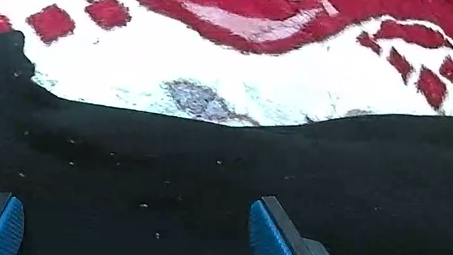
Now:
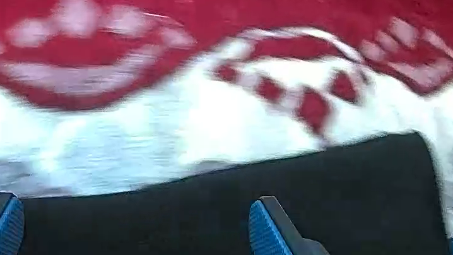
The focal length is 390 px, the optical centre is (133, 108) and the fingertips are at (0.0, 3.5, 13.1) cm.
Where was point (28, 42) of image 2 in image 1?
out of view
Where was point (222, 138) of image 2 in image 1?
[369, 94]
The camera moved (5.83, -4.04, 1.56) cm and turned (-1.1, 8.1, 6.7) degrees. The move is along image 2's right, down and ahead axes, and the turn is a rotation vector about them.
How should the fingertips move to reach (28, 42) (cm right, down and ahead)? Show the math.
Match in image 1: out of view, so can't triangulate
Depth ≈ 20.3 cm
Right of the camera ≈ -5.7 cm
Down from the camera ≈ -3.6 cm
Offset = (right, down, depth) - fingertips = (-5.7, -3.6, 20.3) - (0.0, 3.5, 13.1) = (-5.7, -7.1, 7.2) cm
Between the fingers? no
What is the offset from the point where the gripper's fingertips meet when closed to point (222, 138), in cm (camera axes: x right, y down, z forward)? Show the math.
Match in image 1: (369, 94)
Lens distortion: too large to triangulate
Depth ≈ 18.9 cm
Right of the camera = (x - centre x) × depth / focal length = (222 - 133) × 18.9 / 390 = 4.3 cm
Down from the camera = (y - centre y) × depth / focal length = (138 - 108) × 18.9 / 390 = 1.5 cm
Offset = (right, down, depth) - fingertips = (4.3, 1.5, 18.9) - (0.0, 3.5, 13.1) = (4.3, -2.0, 5.8) cm
Between the fingers? no
